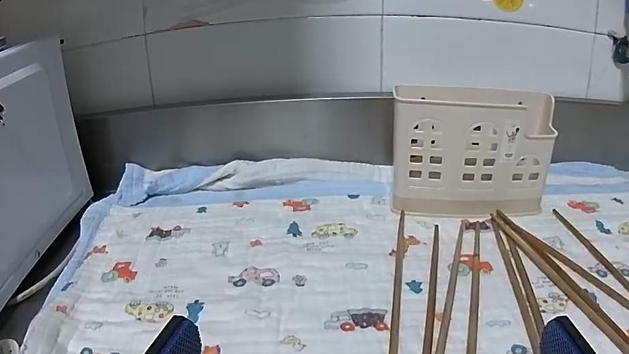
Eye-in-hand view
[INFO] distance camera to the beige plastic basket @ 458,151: 462 mm
